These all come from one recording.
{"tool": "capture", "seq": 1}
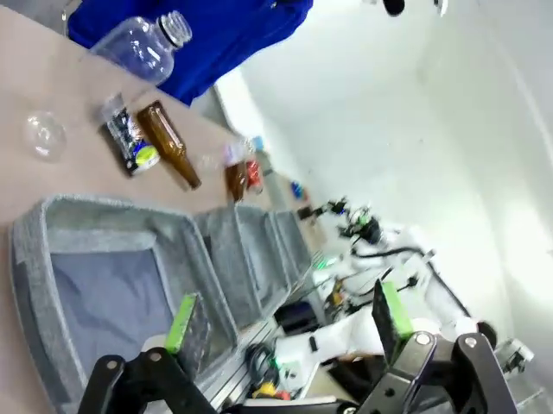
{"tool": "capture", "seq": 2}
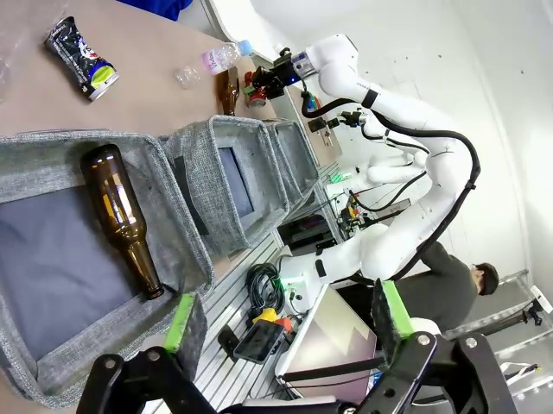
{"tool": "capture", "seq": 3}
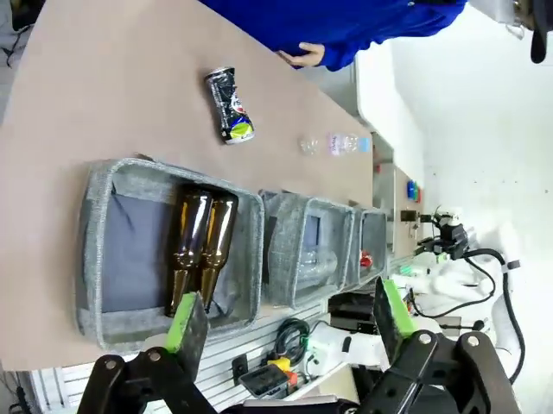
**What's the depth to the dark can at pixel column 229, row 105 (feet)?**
Close to 1.6 feet.

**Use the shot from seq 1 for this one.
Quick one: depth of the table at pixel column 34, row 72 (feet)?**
It's roughly 1.0 feet from the lens.

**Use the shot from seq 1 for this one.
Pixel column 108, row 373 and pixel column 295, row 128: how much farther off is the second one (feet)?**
My estimate is 11.6 feet.

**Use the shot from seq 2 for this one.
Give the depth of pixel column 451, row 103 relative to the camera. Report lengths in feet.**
Around 9.3 feet.

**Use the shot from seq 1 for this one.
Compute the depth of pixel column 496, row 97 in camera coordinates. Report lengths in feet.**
Depth: 6.3 feet.

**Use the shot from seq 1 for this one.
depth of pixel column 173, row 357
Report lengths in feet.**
It's 0.3 feet away.

